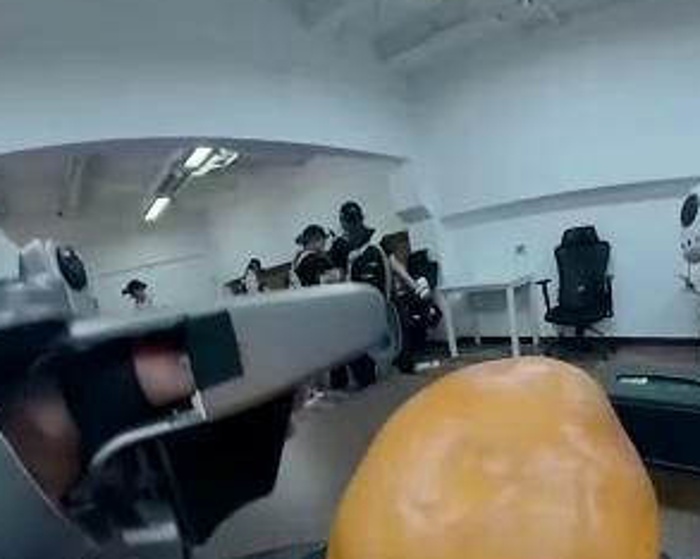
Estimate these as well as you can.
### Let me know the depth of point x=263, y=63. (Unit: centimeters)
335.7 cm

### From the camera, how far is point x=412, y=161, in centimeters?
455.3 cm

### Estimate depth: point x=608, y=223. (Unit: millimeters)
3100 mm

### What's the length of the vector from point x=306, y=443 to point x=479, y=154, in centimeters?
406.8 cm

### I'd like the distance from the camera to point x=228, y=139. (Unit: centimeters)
317.7 cm

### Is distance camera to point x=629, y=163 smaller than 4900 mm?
yes

